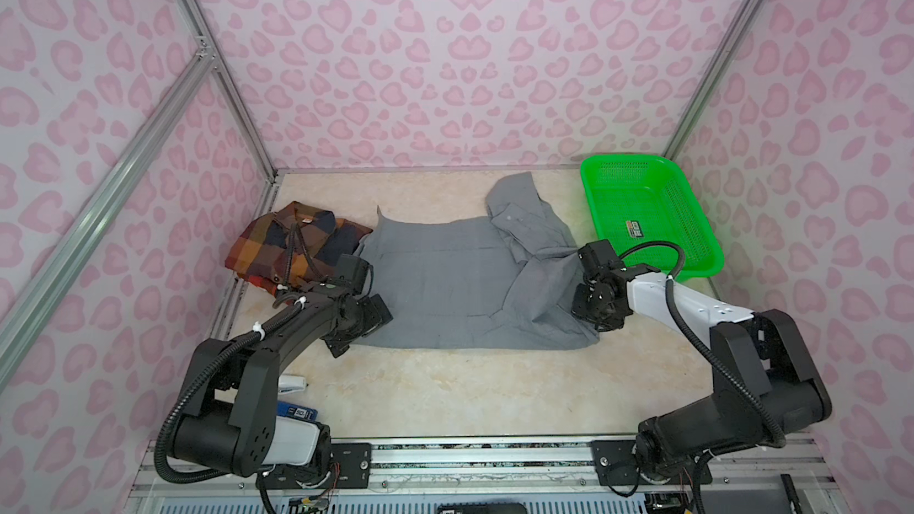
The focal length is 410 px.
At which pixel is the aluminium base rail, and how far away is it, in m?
(544, 476), 0.740 m
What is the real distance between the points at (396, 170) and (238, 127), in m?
0.44
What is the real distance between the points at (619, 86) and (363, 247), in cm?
76.1
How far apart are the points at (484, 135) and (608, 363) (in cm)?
65.4
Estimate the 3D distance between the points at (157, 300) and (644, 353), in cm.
100.0
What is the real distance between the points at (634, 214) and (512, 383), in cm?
57.4
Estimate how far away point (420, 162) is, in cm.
124.7
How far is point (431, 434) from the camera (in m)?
0.79
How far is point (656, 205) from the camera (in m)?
1.14
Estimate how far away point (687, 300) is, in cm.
55.4
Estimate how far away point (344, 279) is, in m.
0.74
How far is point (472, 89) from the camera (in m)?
1.07
